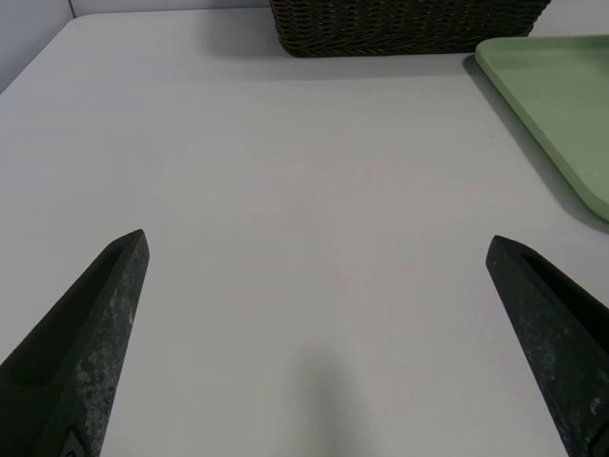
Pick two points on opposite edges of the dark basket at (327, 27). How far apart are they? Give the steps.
Actual size ≈ 23.3 cm
Opposite edges: (277, 28), (531, 28)
Size in pixels = 531 - 277 = 254 px
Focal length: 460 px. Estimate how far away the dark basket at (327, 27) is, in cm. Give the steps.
Distance from the camera = focal length · actual size / size in pixels = 460 · 23.3 / 254 = 42.2 cm
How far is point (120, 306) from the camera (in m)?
0.102
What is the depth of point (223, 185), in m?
0.293
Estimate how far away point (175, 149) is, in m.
0.327
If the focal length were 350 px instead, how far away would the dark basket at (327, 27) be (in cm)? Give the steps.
Distance from the camera = focal length · actual size / size in pixels = 350 · 23.3 / 254 = 32.1 cm
